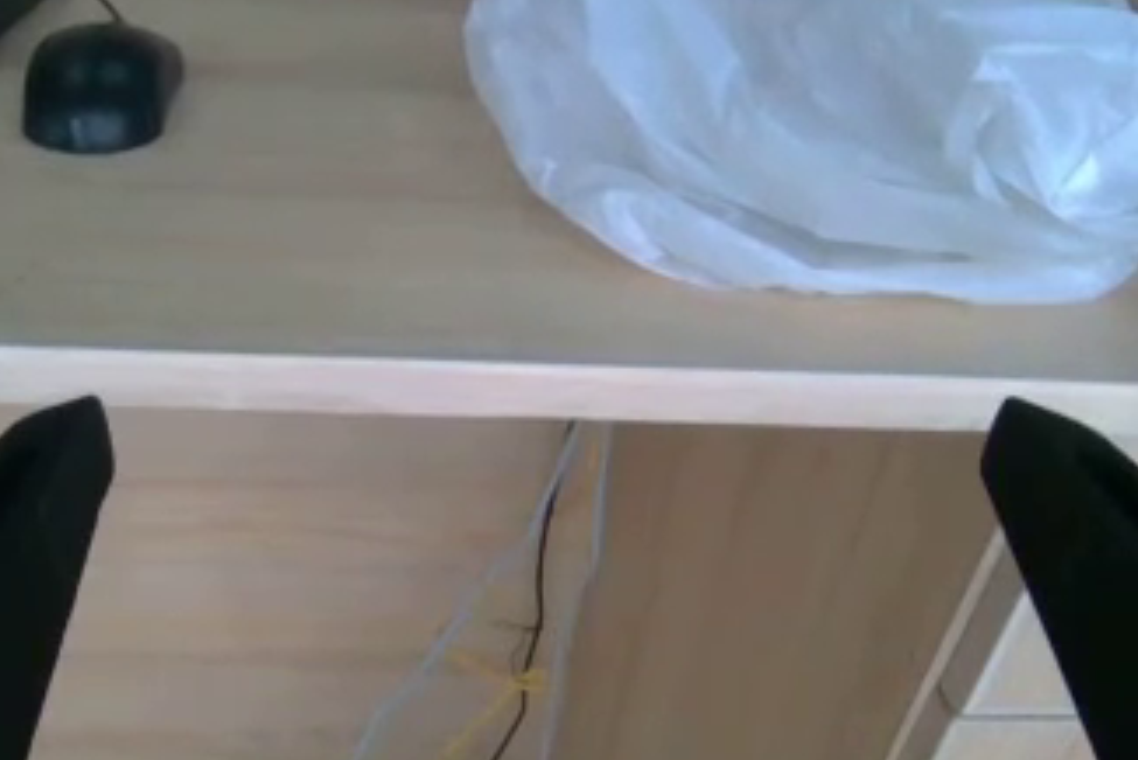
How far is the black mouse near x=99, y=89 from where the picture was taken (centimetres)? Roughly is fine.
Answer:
roughly 42 centimetres
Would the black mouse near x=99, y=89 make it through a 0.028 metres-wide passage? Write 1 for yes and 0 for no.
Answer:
0
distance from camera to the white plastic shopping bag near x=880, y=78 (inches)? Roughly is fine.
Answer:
roughly 11 inches
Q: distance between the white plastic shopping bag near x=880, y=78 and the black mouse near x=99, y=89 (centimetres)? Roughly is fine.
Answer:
roughly 27 centimetres
